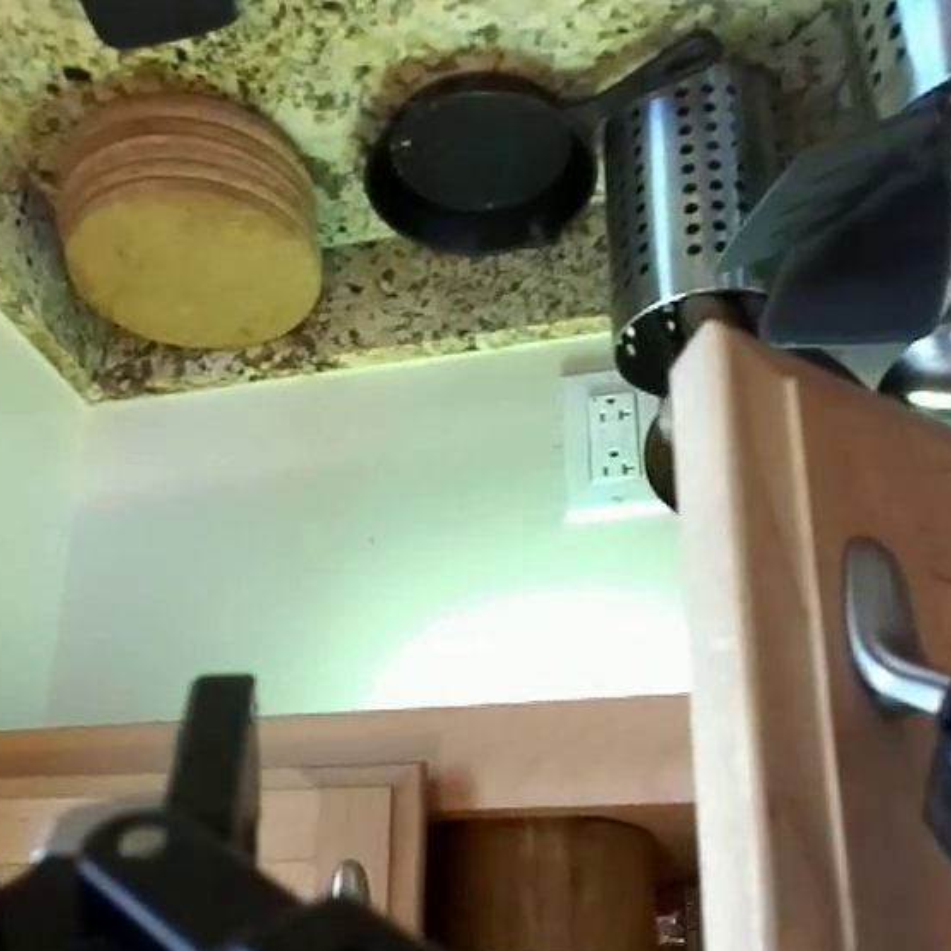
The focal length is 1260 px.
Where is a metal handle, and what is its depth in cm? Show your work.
Pixel: (895, 670)
Opposite edges: (846, 548), (920, 712)
Span in pixels = sqrt((920 - 846)^2 + (712 - 548)^2) = 180 px
Actual span ≈ 2.8 cm
Distance from the camera = focal length * actual span / span in pixels = 1260 * 2.8 / 180 = 19.6 cm
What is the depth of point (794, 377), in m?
0.210
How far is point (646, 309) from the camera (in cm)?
78.8
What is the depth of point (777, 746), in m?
0.184
